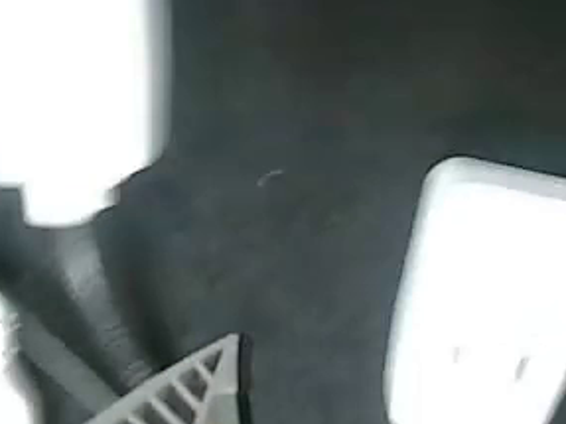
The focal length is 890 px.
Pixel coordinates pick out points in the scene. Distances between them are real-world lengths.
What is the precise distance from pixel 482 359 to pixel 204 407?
0.060 metres

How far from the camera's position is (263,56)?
0.163 m

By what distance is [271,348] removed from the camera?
18.1 cm

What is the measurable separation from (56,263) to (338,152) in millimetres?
60

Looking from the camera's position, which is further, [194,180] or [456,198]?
[194,180]

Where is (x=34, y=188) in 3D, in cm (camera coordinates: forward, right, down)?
(15.7, -4.3, -0.4)

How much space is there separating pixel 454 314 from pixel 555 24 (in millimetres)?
55

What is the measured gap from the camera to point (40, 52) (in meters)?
0.144

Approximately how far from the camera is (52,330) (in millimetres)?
182

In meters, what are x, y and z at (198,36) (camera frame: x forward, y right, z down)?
(0.162, -0.015, -0.032)

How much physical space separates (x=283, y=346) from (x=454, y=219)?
0.175 feet

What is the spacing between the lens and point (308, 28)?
6.33 inches

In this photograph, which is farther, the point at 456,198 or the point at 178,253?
the point at 178,253

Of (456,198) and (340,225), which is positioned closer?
(456,198)

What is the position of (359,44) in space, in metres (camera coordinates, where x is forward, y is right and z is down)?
(0.161, 0.014, -0.030)

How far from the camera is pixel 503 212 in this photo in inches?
5.57

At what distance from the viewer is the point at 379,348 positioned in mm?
180

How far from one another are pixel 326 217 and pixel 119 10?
5.5 centimetres

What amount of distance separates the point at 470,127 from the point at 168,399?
0.081 meters

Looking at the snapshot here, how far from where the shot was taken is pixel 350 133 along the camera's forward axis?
0.167 m

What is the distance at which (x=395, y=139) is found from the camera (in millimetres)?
167
